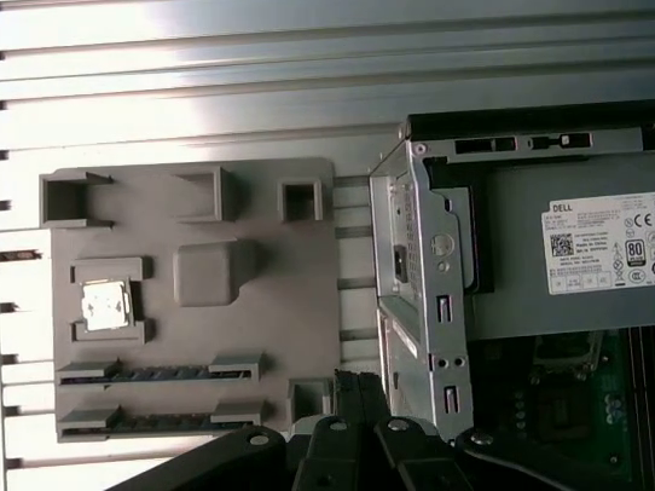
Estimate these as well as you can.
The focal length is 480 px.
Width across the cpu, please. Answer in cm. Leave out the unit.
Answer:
3.5
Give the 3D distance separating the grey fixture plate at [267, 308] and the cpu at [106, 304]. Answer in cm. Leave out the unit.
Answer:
11.8
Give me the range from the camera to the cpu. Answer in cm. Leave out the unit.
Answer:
35.1
